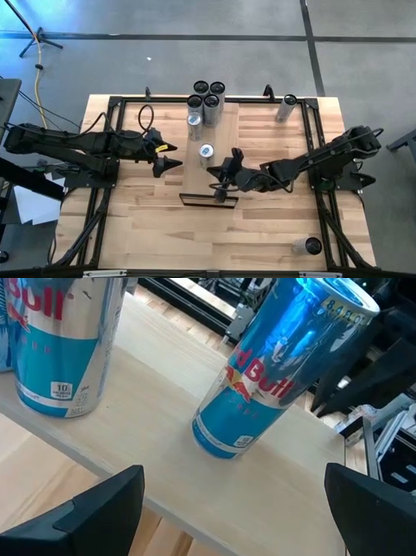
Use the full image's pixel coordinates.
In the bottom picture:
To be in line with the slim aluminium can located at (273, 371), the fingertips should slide 2.6 cm right.
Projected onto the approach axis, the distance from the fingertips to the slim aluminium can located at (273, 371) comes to 5.8 cm.
